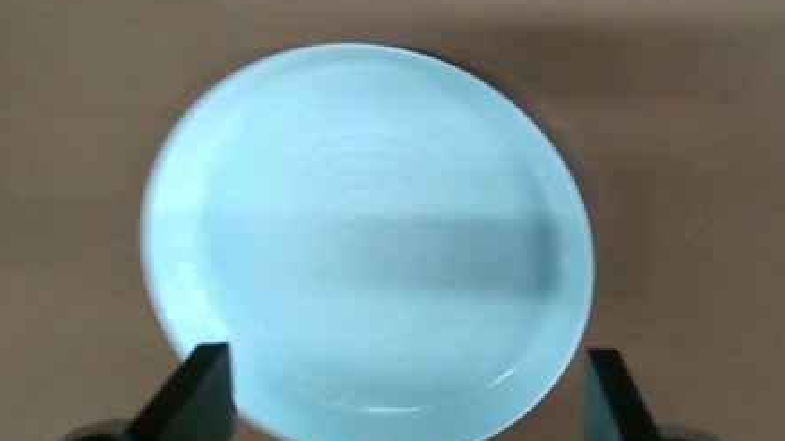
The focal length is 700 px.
- Is the gripper's aim off the pale blue plate at (361,217) by no more than 2 in? (Y/N)
- Y
- What's the distance from my viewpoint to the pale blue plate at (361,217)? Give it in inches. Tell me briefly.
- Its depth is about 11.6 in.
